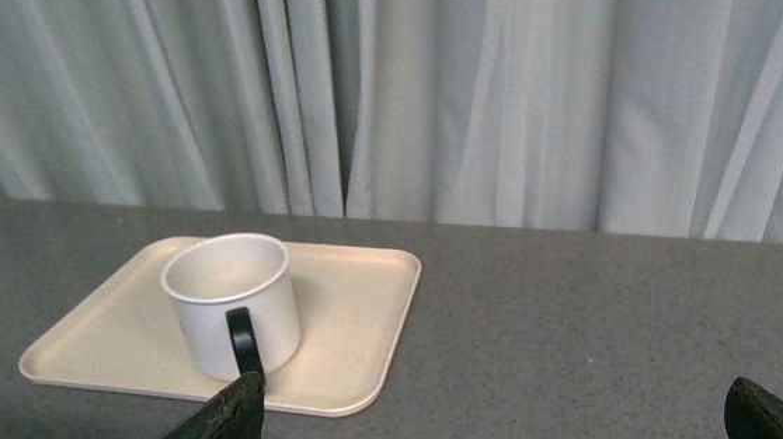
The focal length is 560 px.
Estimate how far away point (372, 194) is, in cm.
67.6
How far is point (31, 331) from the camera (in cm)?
51.0
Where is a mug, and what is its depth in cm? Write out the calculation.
Position in the image: (244, 302)
Edges: (178, 319), (293, 293)
Size in the image = √((293 - 178)² + (319 - 293)²) = 118 px
True size ≈ 8.5 cm
Distance from the camera = focal length × true size / size in the image = 560 × 8.5 / 118 = 40.3 cm
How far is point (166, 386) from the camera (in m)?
0.445
